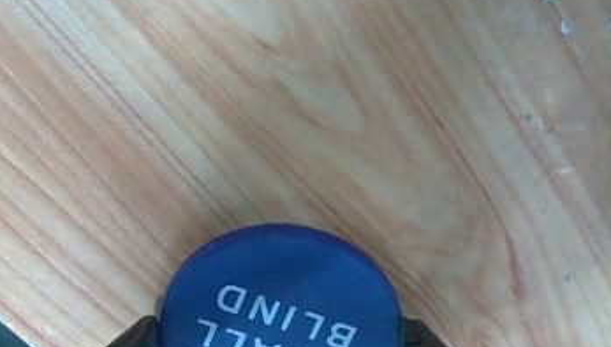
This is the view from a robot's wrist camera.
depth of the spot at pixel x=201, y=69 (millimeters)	127
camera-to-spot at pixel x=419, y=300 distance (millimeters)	146
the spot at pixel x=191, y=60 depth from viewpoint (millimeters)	127
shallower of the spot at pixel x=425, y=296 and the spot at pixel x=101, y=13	spot at pixel x=101, y=13
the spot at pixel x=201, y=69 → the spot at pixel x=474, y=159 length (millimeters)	49
